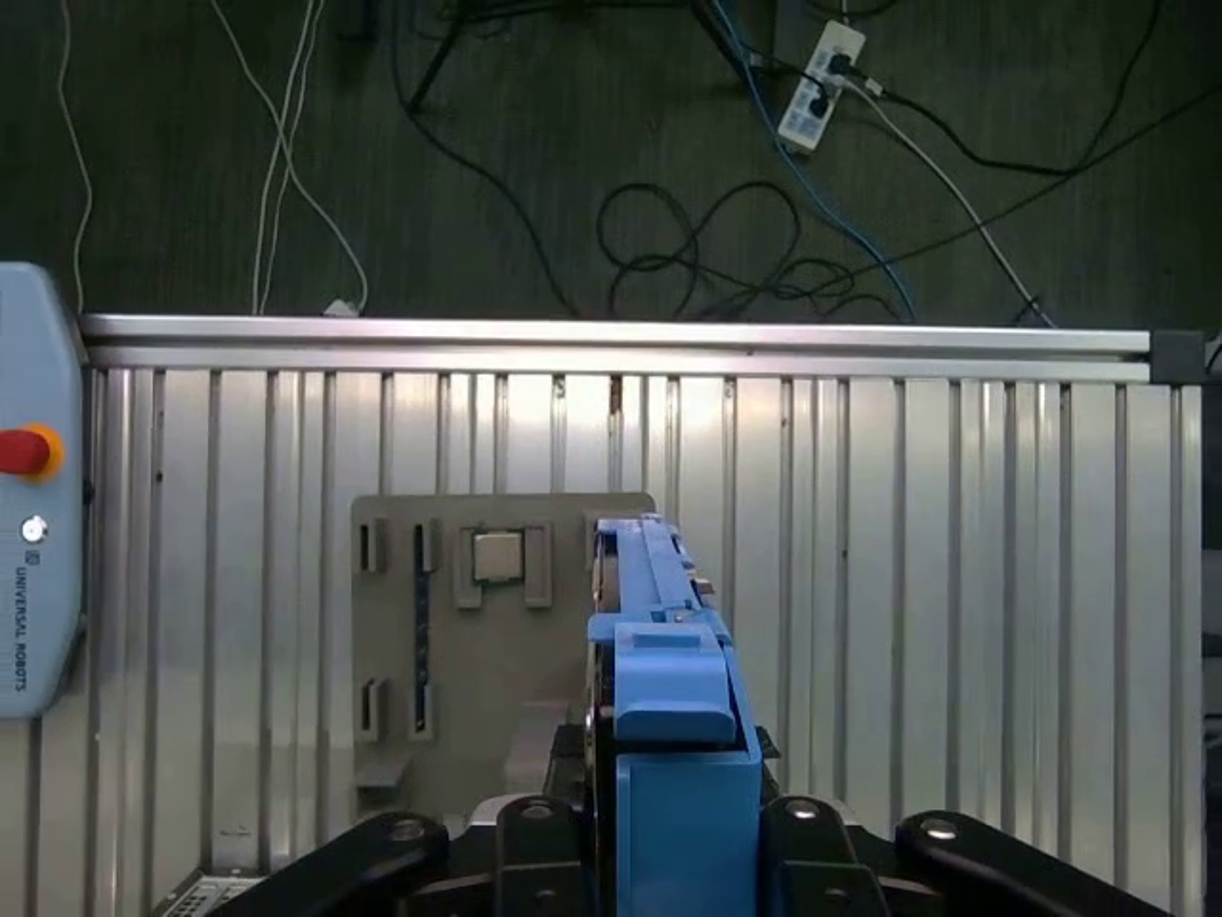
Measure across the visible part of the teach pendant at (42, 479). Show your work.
Physical size ≈ 29.0 cm
Opposite edges: (42, 270), (42, 715)
Size in the image = 715 − 270 = 445 px
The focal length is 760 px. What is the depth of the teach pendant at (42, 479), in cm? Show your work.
Depth = focal length × physical size ÷ size in the image = 760 × 29.0 ÷ 445 = 49.5 cm
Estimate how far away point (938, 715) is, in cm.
52.8
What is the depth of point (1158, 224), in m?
1.407
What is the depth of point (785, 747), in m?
0.526
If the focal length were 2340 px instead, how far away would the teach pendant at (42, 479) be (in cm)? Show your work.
Depth = focal length × physical size ÷ size in the image = 2340 × 29.0 ÷ 445 = 152.5 cm
